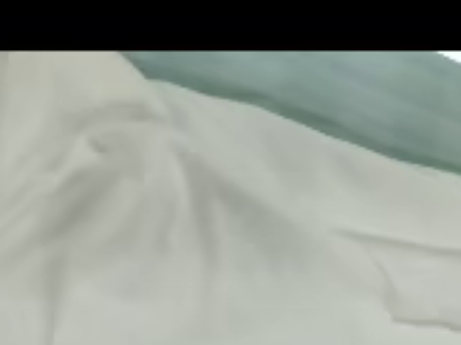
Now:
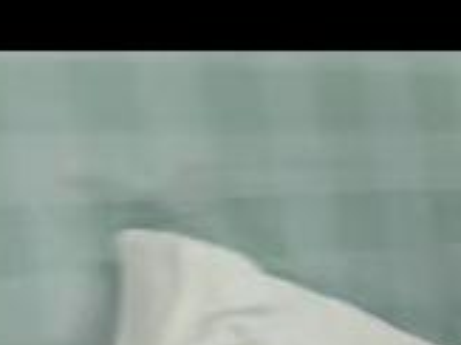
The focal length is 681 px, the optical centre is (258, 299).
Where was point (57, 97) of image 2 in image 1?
out of view
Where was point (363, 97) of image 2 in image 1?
out of view
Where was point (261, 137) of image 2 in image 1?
[428, 72]
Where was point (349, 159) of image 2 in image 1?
out of view
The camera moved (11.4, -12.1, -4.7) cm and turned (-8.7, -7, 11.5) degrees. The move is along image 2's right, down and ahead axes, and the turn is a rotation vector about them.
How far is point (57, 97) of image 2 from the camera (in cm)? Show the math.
Match in image 1: out of view, so can't triangulate
Depth by eye ≈ 36.8 cm
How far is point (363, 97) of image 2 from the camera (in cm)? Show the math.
Match in image 1: out of view, so can't triangulate
Depth by eye ≈ 44.8 cm
